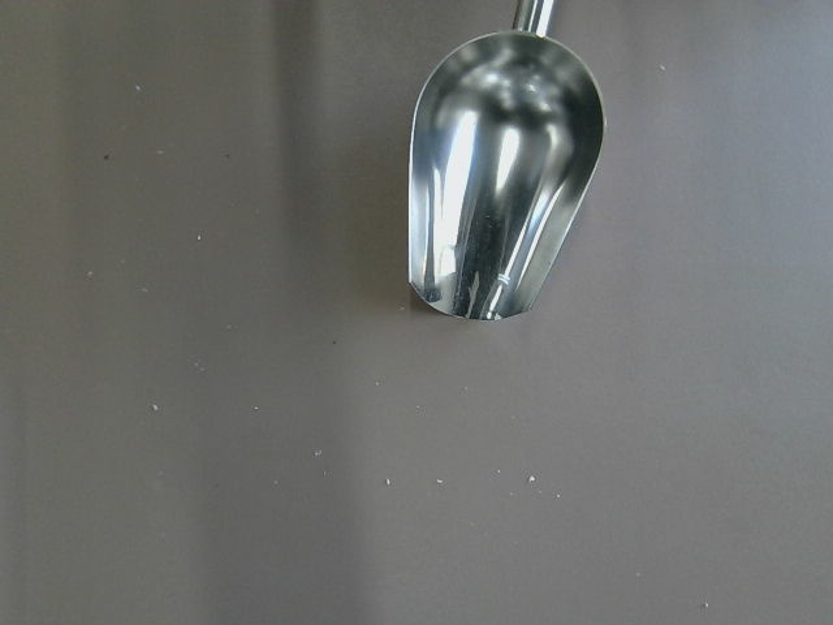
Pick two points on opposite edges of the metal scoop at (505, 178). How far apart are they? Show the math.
True size ≈ 14.4 cm
Opposite edges: (503, 317), (509, 32)
Apparent size = √((509 - 503)² + (317 - 32)²) = 285 px
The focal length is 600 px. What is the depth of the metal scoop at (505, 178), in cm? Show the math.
Depth = focal length × true size / apparent size = 600 × 14.4 / 285 = 30.3 cm
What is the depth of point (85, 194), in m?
0.341
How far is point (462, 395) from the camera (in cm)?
33.9
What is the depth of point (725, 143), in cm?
34.0
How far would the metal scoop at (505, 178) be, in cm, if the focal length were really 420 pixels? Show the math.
Depth = focal length × true size / apparent size = 420 × 14.4 / 285 = 21.2 cm
